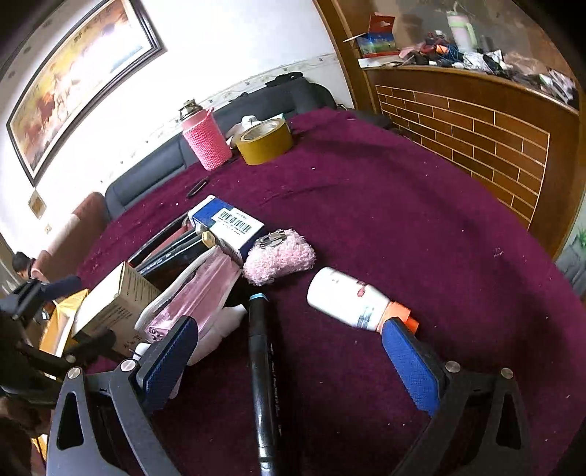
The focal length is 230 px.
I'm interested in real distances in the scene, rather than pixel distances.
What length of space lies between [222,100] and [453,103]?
146.5 cm

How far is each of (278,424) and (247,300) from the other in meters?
0.104

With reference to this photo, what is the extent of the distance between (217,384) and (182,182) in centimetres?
53.1

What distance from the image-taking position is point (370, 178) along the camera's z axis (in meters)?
0.239

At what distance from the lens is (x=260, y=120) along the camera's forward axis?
1.272 meters

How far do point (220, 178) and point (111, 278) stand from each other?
320 millimetres

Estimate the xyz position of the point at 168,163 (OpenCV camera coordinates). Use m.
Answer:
(-0.821, -0.604, 1.281)

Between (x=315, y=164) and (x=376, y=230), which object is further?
(x=315, y=164)

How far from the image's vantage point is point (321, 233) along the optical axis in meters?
0.209

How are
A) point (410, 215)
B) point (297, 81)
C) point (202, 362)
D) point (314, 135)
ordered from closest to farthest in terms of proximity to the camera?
point (202, 362)
point (410, 215)
point (314, 135)
point (297, 81)

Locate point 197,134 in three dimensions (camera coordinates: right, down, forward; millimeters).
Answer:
(-205, -264, 422)

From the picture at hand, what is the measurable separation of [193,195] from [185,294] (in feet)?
1.087

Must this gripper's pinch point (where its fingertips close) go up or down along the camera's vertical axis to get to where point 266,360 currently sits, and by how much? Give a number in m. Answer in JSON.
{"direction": "down", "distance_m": 0.032}

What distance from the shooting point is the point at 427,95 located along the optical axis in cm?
58.4

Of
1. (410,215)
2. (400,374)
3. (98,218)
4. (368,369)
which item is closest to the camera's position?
(400,374)

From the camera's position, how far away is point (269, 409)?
0.349 ft

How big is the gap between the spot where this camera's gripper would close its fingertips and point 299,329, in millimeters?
27

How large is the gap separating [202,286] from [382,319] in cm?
12.1

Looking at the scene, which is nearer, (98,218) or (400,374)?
(400,374)

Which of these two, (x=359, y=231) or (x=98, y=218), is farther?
(x=98, y=218)

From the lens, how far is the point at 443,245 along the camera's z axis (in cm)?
14.7

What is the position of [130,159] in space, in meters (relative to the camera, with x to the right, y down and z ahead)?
(-1.292, -0.757, 1.368)

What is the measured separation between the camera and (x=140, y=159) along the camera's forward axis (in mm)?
1401

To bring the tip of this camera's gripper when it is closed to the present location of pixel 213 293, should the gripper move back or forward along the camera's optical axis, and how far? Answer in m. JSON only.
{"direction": "forward", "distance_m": 0.025}

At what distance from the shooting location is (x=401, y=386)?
0.099 meters

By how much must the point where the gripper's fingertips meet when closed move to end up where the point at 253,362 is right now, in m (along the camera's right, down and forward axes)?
(-0.024, 0.033, 0.001)

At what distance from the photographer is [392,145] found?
0.261 metres
